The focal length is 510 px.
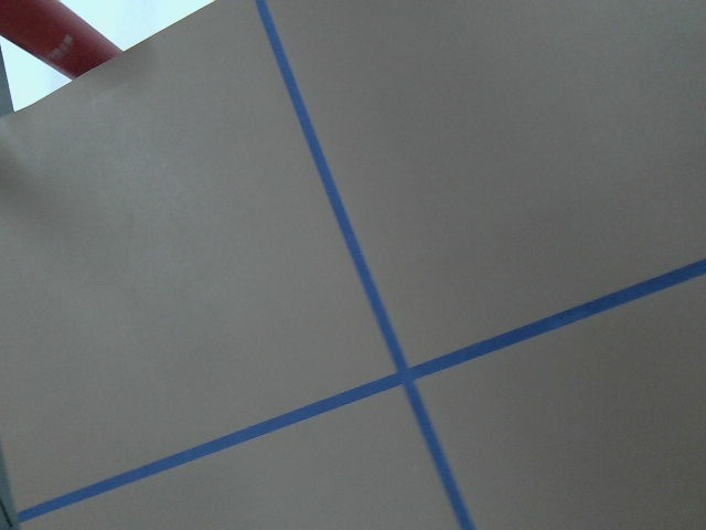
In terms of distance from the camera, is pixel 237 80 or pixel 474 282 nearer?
pixel 474 282

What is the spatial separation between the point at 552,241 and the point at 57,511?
0.49 m

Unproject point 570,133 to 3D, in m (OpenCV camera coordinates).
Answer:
(0.165, -0.103, 0.390)

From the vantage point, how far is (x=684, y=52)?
1.236ft

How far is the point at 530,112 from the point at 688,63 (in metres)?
0.12

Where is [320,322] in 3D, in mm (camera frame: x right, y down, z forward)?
(-27, 45, 421)

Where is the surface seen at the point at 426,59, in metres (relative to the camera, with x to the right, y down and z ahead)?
(0.060, -0.174, 0.426)

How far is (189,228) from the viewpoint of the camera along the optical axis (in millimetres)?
462

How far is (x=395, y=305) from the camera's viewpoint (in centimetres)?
40.7

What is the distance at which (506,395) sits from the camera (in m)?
0.38

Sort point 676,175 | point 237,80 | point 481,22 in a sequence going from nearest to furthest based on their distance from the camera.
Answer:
point 676,175, point 481,22, point 237,80

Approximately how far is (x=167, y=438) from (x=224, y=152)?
25.6 cm

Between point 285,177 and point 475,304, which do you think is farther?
point 285,177

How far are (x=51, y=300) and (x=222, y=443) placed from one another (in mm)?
221

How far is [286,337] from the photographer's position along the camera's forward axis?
427 mm

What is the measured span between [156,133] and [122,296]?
156 mm

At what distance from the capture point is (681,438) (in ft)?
1.14

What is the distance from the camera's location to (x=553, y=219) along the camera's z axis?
386 mm

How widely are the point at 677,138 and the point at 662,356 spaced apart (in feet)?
0.52

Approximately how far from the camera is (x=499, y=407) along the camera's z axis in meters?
0.38

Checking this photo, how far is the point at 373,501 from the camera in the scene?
39.4cm

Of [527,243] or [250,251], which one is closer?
[527,243]

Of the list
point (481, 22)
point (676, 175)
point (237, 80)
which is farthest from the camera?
point (237, 80)
